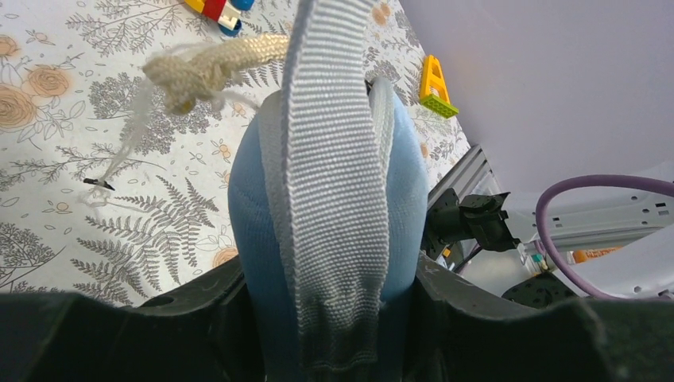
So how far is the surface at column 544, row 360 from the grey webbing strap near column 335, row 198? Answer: 45 mm.
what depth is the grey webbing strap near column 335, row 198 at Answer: 71 mm.
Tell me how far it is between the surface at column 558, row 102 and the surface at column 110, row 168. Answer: 791 mm.
